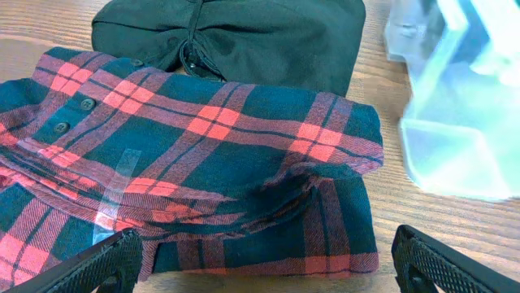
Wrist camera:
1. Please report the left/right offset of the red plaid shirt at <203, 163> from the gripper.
4.0 cm left, roughly.
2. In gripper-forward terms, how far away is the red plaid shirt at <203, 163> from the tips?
8.9 cm more.
